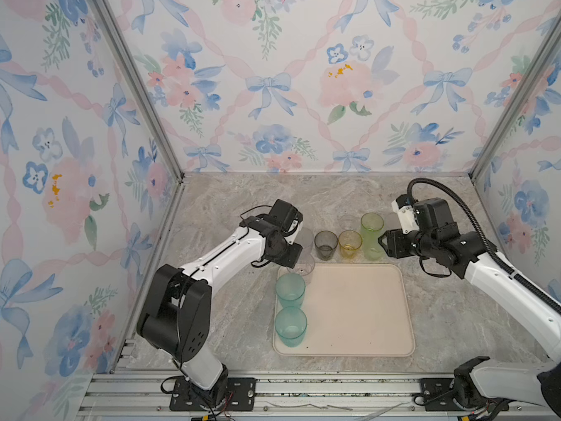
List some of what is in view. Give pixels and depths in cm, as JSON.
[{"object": "dark grey glass", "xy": [326, 241], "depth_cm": 101.6}, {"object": "yellow glass", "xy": [349, 243], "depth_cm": 101.4}, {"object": "beige plastic tray", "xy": [352, 310], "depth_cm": 90.3}, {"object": "small clear glass", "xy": [349, 222], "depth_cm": 107.7}]
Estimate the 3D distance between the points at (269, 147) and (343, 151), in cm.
28.5
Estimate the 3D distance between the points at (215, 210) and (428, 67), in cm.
85.5
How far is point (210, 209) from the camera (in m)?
1.141
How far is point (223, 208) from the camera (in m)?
1.137
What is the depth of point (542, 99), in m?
0.936
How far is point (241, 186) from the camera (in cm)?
120.9
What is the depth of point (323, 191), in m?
1.199
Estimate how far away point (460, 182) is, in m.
1.235
